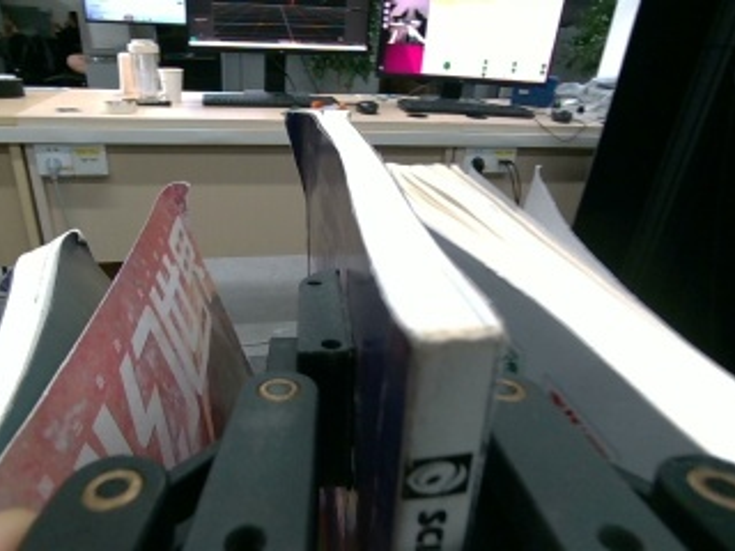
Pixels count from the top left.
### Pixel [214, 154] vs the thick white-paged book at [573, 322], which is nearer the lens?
the thick white-paged book at [573, 322]

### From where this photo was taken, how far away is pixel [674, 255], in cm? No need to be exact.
136 cm

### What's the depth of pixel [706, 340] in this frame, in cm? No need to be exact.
134 cm

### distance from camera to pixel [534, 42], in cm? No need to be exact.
172 cm

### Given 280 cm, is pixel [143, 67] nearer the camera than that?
yes

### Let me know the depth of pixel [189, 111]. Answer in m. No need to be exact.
1.34 m

